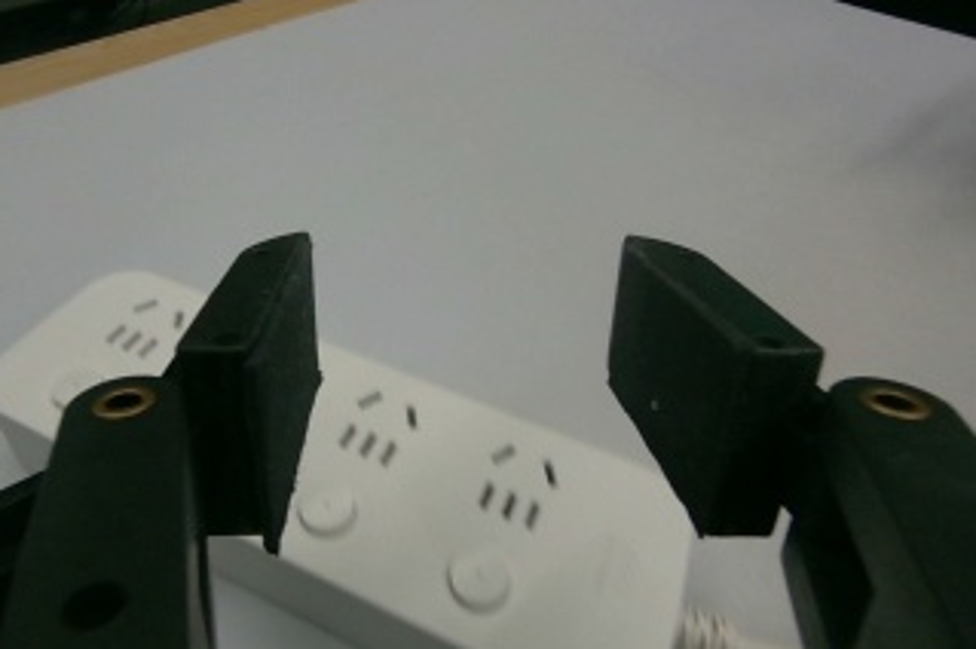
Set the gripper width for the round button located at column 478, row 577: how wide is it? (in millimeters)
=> 14mm
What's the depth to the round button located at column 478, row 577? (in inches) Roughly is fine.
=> 6in
